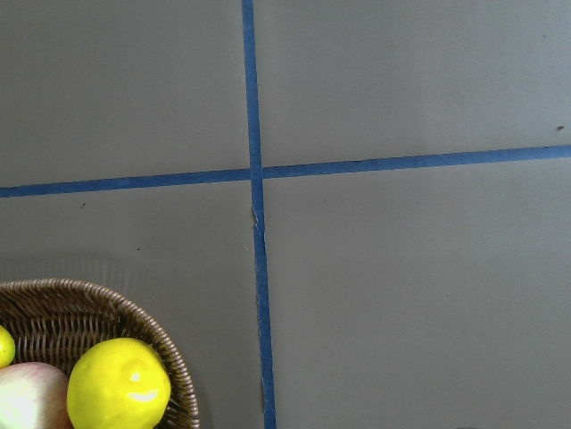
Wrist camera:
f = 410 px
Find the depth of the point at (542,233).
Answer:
34.4 cm
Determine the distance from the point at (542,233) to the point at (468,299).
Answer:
8.2 cm
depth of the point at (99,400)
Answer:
28.3 cm
